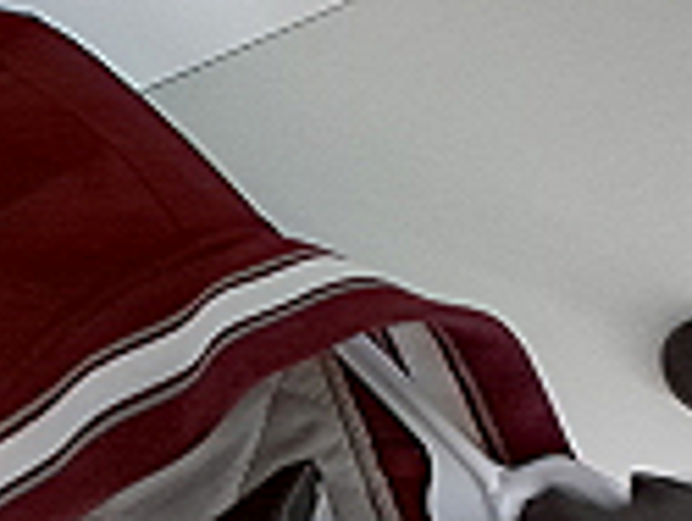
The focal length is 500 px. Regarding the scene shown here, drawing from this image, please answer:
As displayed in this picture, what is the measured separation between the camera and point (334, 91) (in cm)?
27.0

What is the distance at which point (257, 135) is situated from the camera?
27.2 cm

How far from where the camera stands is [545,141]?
24.6cm

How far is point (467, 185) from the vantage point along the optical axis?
248 millimetres

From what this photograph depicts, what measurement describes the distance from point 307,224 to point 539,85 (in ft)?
0.457

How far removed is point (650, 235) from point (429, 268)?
10.8cm

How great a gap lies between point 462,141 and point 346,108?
0.210ft

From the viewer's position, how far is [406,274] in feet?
0.801

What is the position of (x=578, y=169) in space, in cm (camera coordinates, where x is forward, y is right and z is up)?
(24.0, 11.6, 4.6)

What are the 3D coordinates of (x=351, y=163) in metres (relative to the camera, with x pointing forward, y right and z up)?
(0.260, 0.003, 0.050)

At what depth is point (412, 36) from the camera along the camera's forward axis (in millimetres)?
268

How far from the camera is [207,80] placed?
284 millimetres

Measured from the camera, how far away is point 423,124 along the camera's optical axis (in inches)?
10.15

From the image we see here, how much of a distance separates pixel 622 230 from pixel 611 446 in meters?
0.102

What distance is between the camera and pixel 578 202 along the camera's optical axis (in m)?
0.238

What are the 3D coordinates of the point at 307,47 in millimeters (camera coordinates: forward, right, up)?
(277, -21, 117)

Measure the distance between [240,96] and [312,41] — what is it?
1.96 inches

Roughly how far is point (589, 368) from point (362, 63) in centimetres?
19.4
